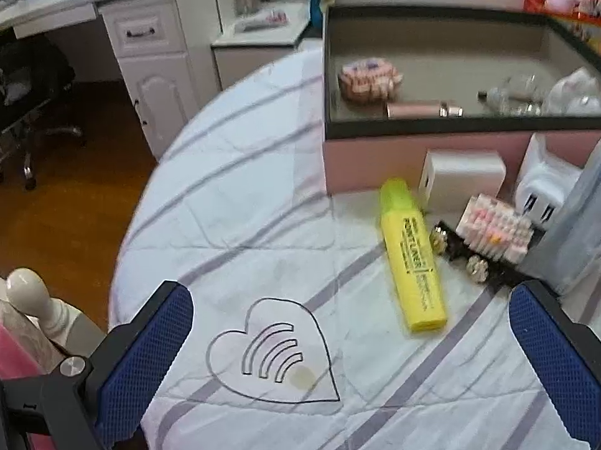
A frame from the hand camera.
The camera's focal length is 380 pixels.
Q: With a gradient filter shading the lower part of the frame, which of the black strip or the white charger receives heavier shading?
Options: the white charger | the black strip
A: the black strip
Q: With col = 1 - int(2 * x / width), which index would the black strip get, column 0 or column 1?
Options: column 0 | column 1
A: column 0
